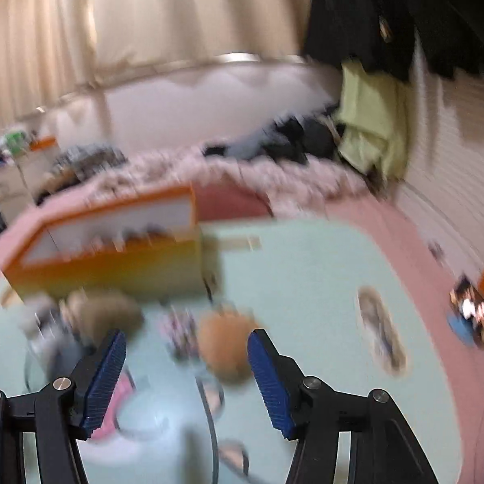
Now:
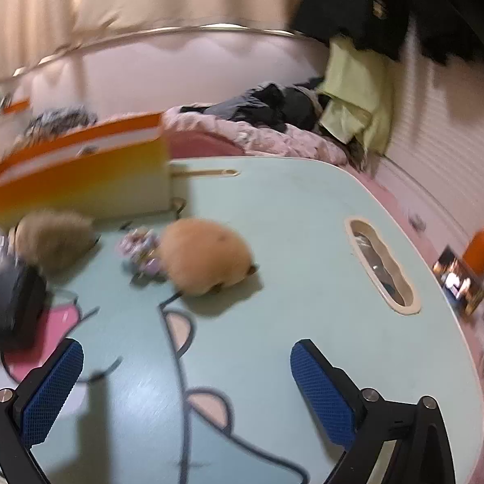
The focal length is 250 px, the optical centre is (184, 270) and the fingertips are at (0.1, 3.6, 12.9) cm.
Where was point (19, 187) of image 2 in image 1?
[68, 267]
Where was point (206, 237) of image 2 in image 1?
[233, 331]
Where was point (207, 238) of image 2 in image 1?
[234, 332]
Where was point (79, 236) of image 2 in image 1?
[128, 319]
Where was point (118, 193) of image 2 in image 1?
[157, 276]
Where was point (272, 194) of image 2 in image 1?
[293, 269]
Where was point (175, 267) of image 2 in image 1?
[209, 353]
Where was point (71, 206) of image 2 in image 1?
[115, 283]
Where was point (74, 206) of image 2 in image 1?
[118, 283]
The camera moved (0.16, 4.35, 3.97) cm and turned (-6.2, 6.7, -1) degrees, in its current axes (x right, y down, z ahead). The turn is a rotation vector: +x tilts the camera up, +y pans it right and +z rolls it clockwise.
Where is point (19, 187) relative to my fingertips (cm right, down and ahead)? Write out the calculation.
Match in image 1: (68, 267)
Lens distortion: too large to triangulate
Depth by eye ~ 18.0 cm
Right of the camera ~ -14.8 cm
Down from the camera ~ -7.4 cm
Offset = (right, down, depth) - fingertips = (-14.8, -7.4, 18.0) - (0.1, 3.6, 12.9) = (-14.9, -11.0, 5.1) cm
Would the fingertips close on that exact spot? no
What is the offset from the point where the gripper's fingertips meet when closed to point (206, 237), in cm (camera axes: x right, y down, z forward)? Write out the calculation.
Match in image 1: (233, 331)
Lens distortion: small
With the camera's turn undone = (233, 331) rotated by (6.2, -6.7, 1) degrees = (202, 303)
Parallax in y = 303 - 237 = 66 px
Pixels from centre = 303 - 270 = 33 px
Depth = (focal length * move down - pixels from centre * move ahead) / parallax = (250 * 4.35 - 33 * 3.97) / 66 = (1087.5 - 131.01) / 66 = 956.49 / 66 = 14.5 cm
Right of the camera = (x - centre x) * depth / focal length = (206 - 184) * 14.5 / 250 = 1.3 cm
Down from the camera = (y - centre y) * depth / focal length = (237 - 270) * 14.5 / 250 = -1.9 cm
Offset = (right, down, depth) - fingertips = (1.3, -1.9, 14.5) - (0.1, 3.6, 12.9) = (1.2, -5.5, 1.6) cm
Would the fingertips close on that exact spot? no
